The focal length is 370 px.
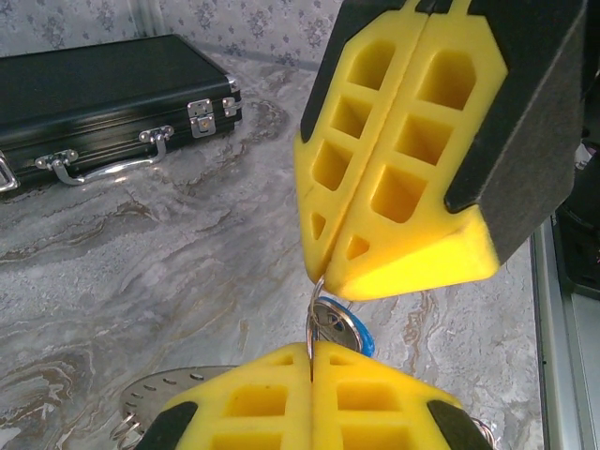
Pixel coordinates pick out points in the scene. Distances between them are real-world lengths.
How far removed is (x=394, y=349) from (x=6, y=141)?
0.364 metres

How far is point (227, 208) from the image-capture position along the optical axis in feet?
1.155

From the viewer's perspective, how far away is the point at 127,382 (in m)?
0.230

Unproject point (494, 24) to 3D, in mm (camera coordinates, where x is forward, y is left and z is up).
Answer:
(62, -33, 34)

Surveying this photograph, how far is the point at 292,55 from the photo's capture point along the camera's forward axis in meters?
0.693

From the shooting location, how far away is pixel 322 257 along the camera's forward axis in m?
0.086

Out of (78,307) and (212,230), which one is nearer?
(78,307)

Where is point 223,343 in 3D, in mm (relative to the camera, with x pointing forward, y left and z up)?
(252, 56, -81)

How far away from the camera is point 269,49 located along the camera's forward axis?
704 millimetres

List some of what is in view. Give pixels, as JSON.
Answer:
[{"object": "blue key", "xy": [354, 330]}]

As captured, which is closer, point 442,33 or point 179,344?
point 442,33

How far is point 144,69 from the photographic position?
417 millimetres

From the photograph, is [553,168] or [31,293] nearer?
[553,168]

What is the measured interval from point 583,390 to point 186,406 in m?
0.279

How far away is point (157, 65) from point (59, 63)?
111 mm

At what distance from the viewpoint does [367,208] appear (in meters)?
0.079

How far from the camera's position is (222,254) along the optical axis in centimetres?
31.0

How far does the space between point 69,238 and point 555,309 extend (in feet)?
1.326
